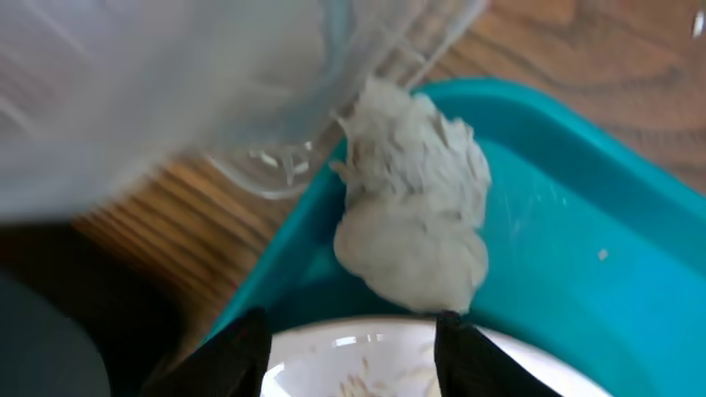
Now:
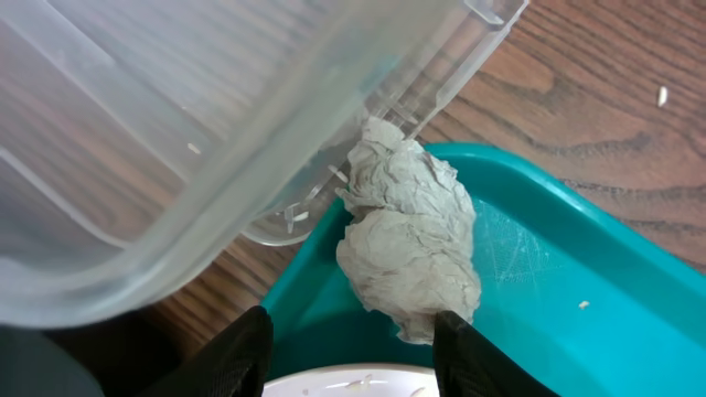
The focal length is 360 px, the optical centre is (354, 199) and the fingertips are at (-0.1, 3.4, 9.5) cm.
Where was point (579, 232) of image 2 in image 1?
[603, 176]
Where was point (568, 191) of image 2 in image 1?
[591, 128]
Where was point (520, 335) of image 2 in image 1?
[533, 292]
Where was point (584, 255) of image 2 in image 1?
[605, 201]
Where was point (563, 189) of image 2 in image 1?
[585, 126]
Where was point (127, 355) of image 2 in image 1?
[125, 314]
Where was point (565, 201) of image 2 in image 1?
[588, 140]
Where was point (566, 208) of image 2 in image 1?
[589, 150]
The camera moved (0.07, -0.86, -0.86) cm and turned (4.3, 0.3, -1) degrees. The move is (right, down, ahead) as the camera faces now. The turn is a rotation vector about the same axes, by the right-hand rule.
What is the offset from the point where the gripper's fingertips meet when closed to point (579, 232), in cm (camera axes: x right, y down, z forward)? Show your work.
Same point in image 1: (603, 176)
Lens distortion: small
Without the rotation = (603, 176) rotated by (-4.3, -0.3, 1) degrees = (600, 207)
Shift in y = 207 - 232 = -25 px
Pixels from centre = 207 - 199 = 8 px
Depth = (focal length * move down - pixels from centre * move ahead) / shift = (360 * (-0.86) - 8 * (-0.86)) / (-25) = (-309.6 - (-6.88)) / (-25) = -302.72 / (-25) = 12.1 cm
Right of the camera = (x - centre x) * depth / focal length = (579 - 354) * 12.1 / 360 = 7.6 cm
Down from the camera = (y - centre y) * depth / focal length = (232 - 199) * 12.1 / 360 = 1.1 cm
From the fingertips = (right, down, depth) - fingertips = (7.6, 1.1, 12.1) - (-0.1, 3.4, 9.5) = (7.7, -2.3, 2.6) cm
Between the fingers? no
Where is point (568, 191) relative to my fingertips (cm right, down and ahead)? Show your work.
Same point in image 1: (591, 128)
Lens distortion: small
Without the rotation = (591, 128) rotated by (-4.3, -0.3, 1) degrees = (587, 160)
Shift in y = 160 - 191 = -31 px
Pixels from centre = 160 - 199 = -39 px
Depth = (focal length * move down - pixels from centre * move ahead) / shift = (360 * (-0.86) - (-39) * (-0.86)) / (-31) = (-309.6 - 33.54) / (-31) = -343.14 / (-31) = 11.1 cm
Right of the camera = (x - centre x) * depth / focal length = (568 - 354) * 11.1 / 360 = 6.6 cm
Down from the camera = (y - centre y) * depth / focal length = (191 - 199) * 11.1 / 360 = -0.2 cm
From the fingertips = (right, down, depth) - fingertips = (6.6, -0.2, 11.1) - (-0.1, 3.4, 9.5) = (6.7, -3.6, 1.6) cm
Between the fingers? no
